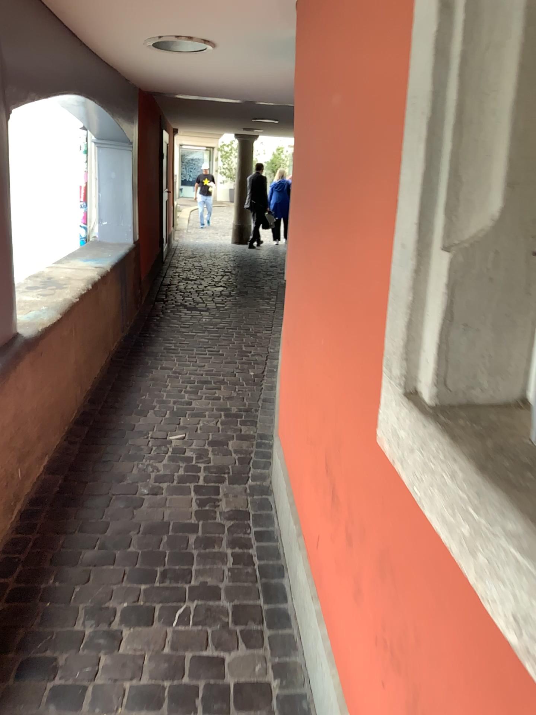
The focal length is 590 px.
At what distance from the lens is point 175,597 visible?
1.86 meters

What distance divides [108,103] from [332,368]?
3111mm

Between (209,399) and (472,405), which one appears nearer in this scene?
(472,405)

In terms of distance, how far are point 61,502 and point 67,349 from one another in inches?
33.4

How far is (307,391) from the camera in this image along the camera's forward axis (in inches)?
72.7

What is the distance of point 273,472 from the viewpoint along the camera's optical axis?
257 cm

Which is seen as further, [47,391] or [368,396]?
[47,391]

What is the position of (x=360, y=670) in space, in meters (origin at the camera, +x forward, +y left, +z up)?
(1.16, -0.18, -0.63)

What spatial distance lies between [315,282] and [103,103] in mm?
2700

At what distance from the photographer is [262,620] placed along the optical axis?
70.6 inches

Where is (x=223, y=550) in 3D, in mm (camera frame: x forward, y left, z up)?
(2102, 154, -709)

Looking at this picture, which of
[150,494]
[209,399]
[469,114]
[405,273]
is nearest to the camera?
[469,114]

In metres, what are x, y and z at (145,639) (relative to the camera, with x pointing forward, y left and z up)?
(1.69, 0.35, -0.82)

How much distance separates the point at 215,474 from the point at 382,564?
1.60 m

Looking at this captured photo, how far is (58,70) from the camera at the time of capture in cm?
282

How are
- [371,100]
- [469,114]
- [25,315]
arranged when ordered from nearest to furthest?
[469,114] < [371,100] < [25,315]

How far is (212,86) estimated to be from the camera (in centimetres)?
469

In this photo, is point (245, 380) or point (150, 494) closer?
point (150, 494)

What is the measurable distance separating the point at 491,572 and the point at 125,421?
8.50 feet

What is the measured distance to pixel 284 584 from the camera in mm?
1949

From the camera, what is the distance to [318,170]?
1.73 m

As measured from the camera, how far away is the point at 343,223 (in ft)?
4.89

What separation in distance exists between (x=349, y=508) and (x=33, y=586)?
113cm
